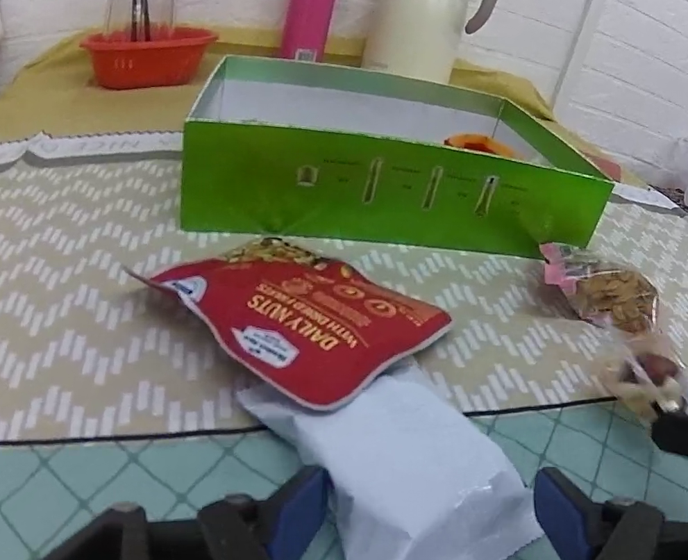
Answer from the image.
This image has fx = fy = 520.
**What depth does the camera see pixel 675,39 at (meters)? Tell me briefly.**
Close to 0.809 m.

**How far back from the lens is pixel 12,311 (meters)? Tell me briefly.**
0.223 m.

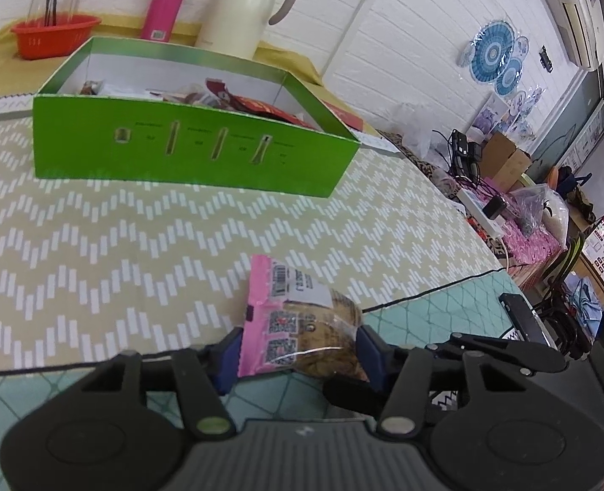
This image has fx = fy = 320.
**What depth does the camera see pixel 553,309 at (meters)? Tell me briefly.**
Close to 1.211 m.

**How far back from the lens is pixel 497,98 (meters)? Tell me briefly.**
1.166 m.

